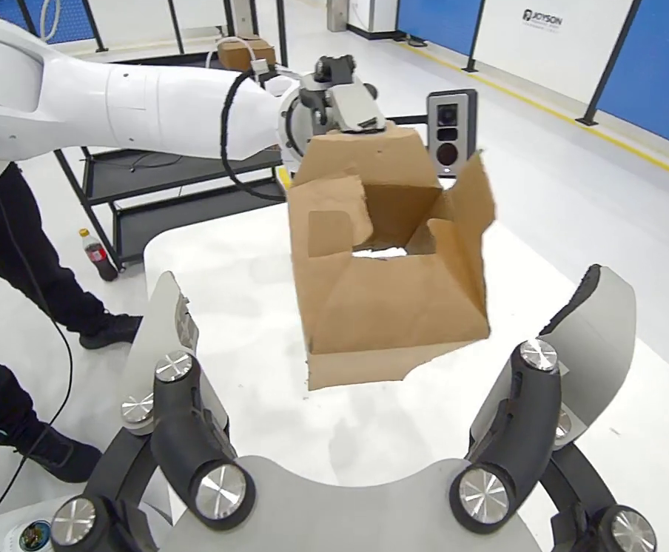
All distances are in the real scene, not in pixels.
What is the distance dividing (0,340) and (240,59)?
47.65 inches

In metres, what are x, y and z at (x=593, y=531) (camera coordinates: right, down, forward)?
(0.049, 0.050, 0.064)

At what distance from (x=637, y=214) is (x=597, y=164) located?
53.5 centimetres

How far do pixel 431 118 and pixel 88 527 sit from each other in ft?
0.939

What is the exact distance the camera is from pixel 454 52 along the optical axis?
3.593 meters

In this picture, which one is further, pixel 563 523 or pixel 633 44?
pixel 633 44

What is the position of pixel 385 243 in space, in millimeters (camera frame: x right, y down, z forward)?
(25, -16, 197)

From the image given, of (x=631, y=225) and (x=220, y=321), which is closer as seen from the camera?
(x=220, y=321)

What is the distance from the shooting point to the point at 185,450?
0.234ft

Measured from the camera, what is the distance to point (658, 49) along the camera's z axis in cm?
197.0

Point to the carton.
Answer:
(391, 285)

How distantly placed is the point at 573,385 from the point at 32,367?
1486 mm

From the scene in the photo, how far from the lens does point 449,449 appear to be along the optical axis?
0.373m

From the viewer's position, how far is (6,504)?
89.2 cm

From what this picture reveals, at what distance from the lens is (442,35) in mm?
3440

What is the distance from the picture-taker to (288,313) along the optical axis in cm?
50.1

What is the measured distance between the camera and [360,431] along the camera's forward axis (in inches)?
15.35

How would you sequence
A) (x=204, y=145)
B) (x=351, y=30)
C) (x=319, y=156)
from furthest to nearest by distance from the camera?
(x=351, y=30)
(x=204, y=145)
(x=319, y=156)
